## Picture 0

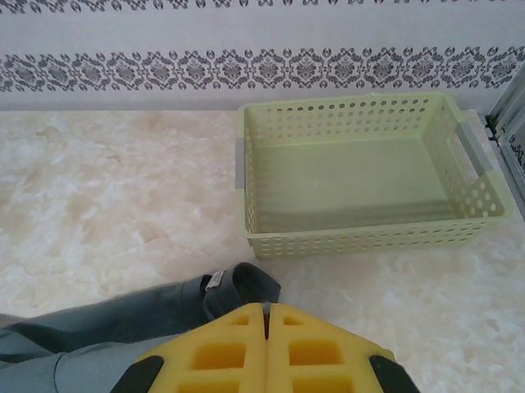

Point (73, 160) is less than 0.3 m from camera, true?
No
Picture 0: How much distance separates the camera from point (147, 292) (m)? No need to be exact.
The camera sees point (147, 292) at a depth of 0.39 m.
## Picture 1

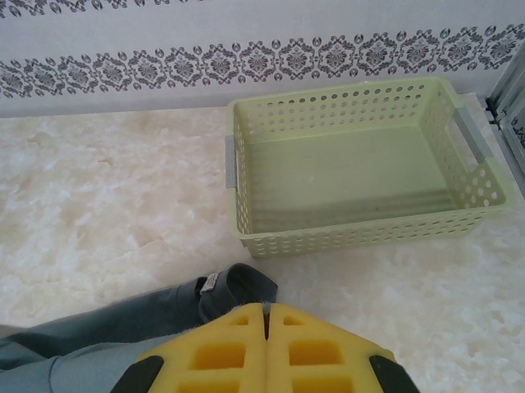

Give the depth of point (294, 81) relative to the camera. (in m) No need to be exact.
Measured from the camera, point (294, 81) is 0.53 m away.
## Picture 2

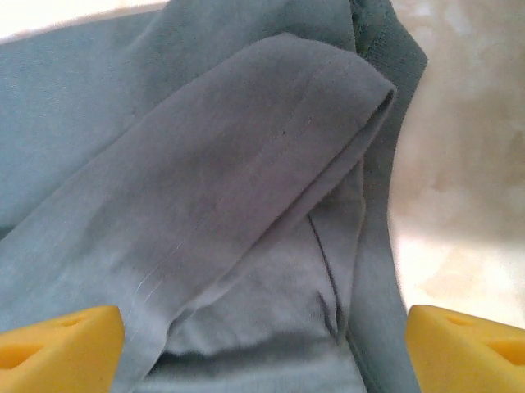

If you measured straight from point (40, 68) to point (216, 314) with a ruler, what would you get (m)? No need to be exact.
Straight-line distance, point (40, 68) to point (216, 314): 0.15 m.
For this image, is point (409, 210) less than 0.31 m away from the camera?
Yes
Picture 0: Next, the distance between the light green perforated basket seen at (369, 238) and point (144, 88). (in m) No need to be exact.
The straight-line distance between the light green perforated basket seen at (369, 238) and point (144, 88) is 0.45 m.
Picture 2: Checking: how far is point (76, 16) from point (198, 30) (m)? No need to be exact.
The 3D distance between point (76, 16) and point (198, 30) comes to 0.06 m.
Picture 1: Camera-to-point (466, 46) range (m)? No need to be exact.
From the look of it, point (466, 46) is 0.46 m from the camera.
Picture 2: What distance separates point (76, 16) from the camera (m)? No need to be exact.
The distance between the lens and point (76, 16) is 0.16 m.
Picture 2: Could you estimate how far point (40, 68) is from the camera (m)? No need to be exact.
The distance between the camera and point (40, 68) comes out to 0.16 m.
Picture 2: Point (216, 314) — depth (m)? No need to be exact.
The range from the camera to point (216, 314) is 0.14 m.
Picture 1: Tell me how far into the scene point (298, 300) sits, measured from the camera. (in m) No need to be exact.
From the lens, point (298, 300) is about 0.37 m away.
